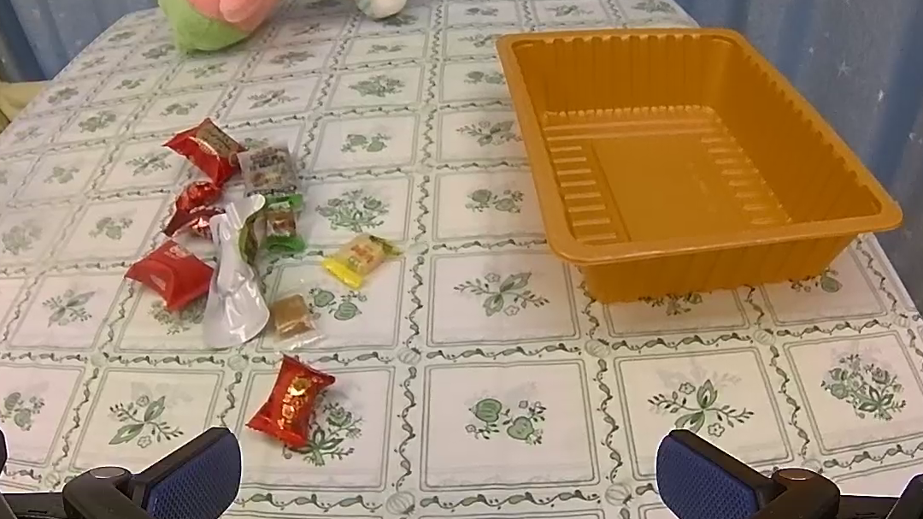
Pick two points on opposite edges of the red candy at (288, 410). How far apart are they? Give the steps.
Real size ~ 4.0 cm
Edges: (275, 437), (309, 367)
Apparent size = sqrt((309 - 275)**2 + (437 - 367)**2) = 78 px
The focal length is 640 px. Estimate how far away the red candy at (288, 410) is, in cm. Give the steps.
Depth = focal length * real size / apparent size = 640 * 4.0 / 78 = 32.8 cm
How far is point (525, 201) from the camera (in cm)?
42.9
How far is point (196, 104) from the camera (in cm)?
57.5
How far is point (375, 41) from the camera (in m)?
0.64
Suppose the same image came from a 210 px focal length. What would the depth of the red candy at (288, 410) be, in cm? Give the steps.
Depth = focal length * real size / apparent size = 210 * 4.0 / 78 = 10.8 cm
